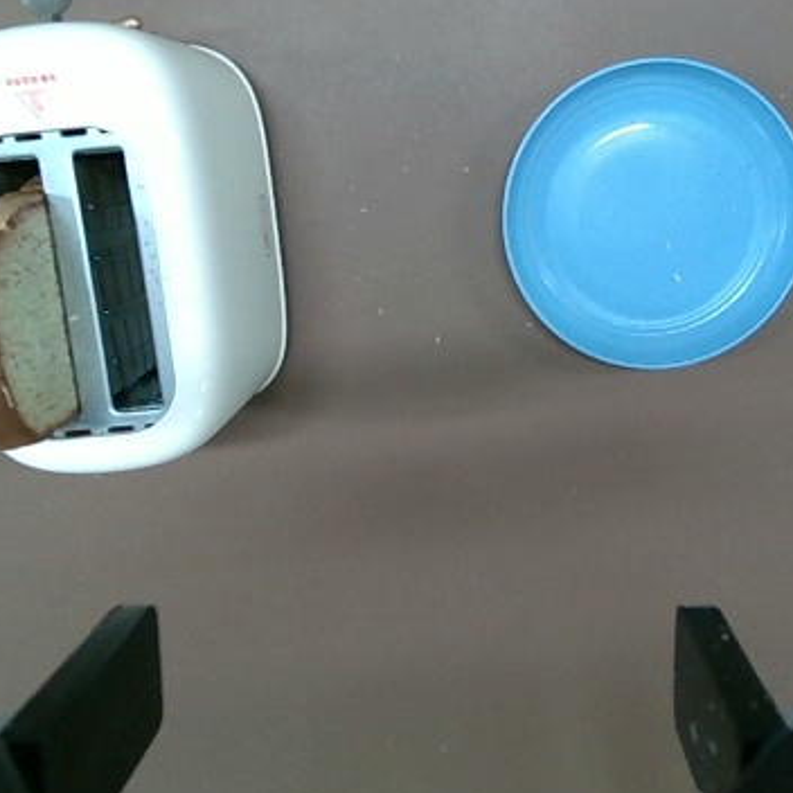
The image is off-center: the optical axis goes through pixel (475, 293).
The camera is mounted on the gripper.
[request] If the gripper's fingertips are the origin and the axes are the camera's (x right, y down, z forward), what are the toaster's coordinates in cm?
[reply] -15.0, -14.2, 24.6
[request] Quick one: the tan bread slice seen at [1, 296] relative to the gripper fingertips, in cm, axes x right, y down, z forward?
[reply] -18.9, -6.1, 19.9
